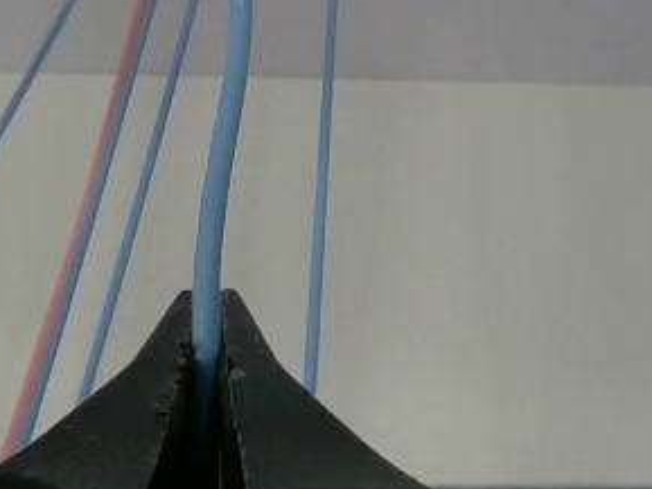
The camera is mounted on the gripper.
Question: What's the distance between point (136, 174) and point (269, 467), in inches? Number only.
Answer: 23.1

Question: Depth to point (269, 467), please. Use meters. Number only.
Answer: 0.080

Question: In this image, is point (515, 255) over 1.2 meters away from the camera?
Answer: nope

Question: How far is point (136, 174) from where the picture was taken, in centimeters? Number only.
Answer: 64.6

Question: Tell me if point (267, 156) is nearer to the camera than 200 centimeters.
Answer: yep

